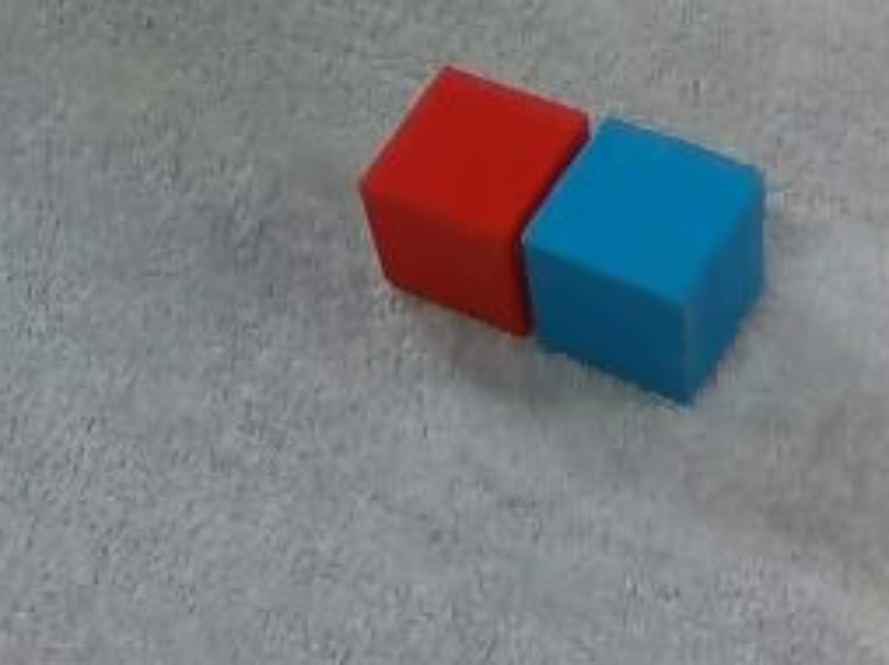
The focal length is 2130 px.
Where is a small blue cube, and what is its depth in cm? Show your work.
Location: (642, 250)
Edges: (596, 366), (692, 148)
Size in the image = √((692 − 596)² + (366 − 148)²) = 238 px
True size ≈ 5.4 cm
Depth = focal length × true size ÷ size in the image = 2130 × 5.4 ÷ 238 = 48.3 cm
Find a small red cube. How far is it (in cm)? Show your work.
Location: (477, 148)
Edges: (431, 297), (505, 85)
Size in the image = √((505 − 431)² + (297 − 85)²) = 225 px
True size ≈ 5.3 cm
Depth = focal length × true size ÷ size in the image = 2130 × 5.3 ÷ 225 = 50.2 cm
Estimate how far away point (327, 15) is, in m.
0.574
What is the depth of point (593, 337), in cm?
48.1
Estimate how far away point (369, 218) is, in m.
0.495
